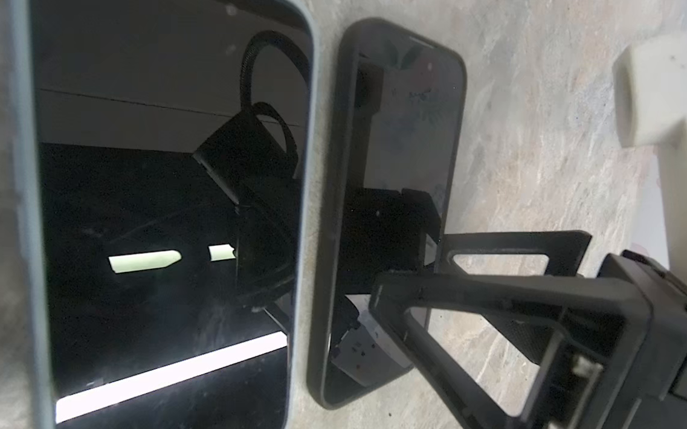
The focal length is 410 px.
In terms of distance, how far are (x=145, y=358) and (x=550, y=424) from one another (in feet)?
0.382

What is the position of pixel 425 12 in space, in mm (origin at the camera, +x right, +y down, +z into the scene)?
(37, -84, 182)

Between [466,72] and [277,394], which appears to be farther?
[466,72]

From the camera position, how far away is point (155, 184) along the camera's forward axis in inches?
4.28

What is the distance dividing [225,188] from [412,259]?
10.5 centimetres

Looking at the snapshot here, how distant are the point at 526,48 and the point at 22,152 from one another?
0.256 m

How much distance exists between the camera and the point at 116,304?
4.25 inches

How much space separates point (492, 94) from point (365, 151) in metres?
0.116

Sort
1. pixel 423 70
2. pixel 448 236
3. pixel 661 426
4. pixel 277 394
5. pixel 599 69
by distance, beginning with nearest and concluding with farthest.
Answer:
1. pixel 661 426
2. pixel 277 394
3. pixel 423 70
4. pixel 448 236
5. pixel 599 69

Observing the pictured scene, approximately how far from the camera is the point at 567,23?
0.931ft

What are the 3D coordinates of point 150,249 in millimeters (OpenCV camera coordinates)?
(-50, 9, 111)

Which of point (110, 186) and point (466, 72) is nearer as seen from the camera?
point (110, 186)

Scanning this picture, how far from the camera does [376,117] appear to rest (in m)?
0.160

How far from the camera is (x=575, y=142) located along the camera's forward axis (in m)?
0.342

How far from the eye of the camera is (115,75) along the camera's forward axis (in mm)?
99

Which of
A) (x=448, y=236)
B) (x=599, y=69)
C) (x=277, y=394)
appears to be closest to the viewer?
(x=277, y=394)

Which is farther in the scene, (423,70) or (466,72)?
(466,72)

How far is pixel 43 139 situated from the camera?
0.092 metres

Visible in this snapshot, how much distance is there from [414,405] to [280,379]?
4.78 inches

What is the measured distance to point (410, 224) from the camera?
0.191m

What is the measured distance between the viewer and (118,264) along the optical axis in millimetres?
107

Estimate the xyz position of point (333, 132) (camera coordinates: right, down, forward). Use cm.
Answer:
(-0.3, -2.9, 15.5)

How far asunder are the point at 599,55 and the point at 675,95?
0.897 ft
